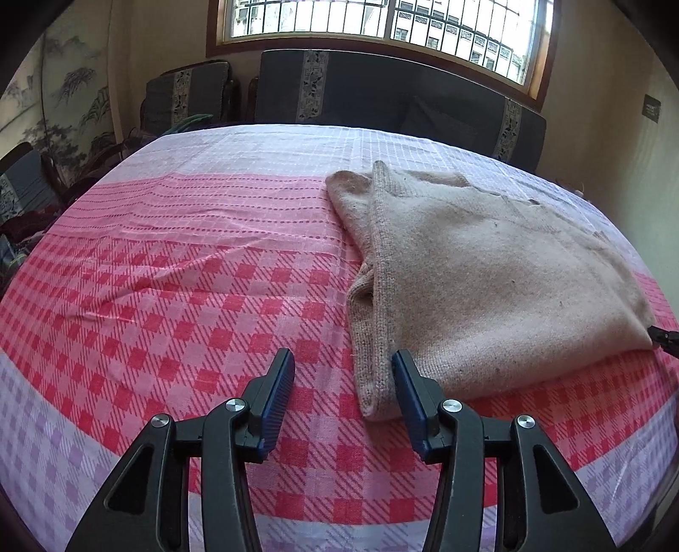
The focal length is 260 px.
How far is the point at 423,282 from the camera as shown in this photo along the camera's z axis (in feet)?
0.484

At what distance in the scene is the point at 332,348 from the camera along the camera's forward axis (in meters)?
0.139

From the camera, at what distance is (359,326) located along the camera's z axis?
0.143 m

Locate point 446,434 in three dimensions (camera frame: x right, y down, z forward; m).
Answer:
(0.033, 0.046, 0.067)

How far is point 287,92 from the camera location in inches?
38.29

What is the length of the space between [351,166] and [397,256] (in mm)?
212

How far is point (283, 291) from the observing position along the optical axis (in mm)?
163

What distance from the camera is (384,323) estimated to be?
12.5 cm

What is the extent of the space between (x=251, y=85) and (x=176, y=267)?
1.322 metres

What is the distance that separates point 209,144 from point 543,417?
0.538m

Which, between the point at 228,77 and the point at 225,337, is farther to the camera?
the point at 228,77

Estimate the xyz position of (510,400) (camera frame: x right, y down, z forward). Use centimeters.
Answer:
(10.5, 7.0, 12.5)

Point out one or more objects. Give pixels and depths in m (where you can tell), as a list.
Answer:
- checked cloth (178, 271): 0.161 m
- cloth stand dark cushioned seats (382, 91): 0.950 m
- barred window (382, 25)
- folded beige sweater (479, 276): 0.159 m

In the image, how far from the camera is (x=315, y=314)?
153mm

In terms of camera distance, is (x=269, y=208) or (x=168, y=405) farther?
(x=269, y=208)

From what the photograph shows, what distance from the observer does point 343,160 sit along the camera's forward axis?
0.322 metres

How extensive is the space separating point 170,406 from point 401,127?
1.284 meters

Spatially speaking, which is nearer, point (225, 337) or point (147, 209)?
point (225, 337)
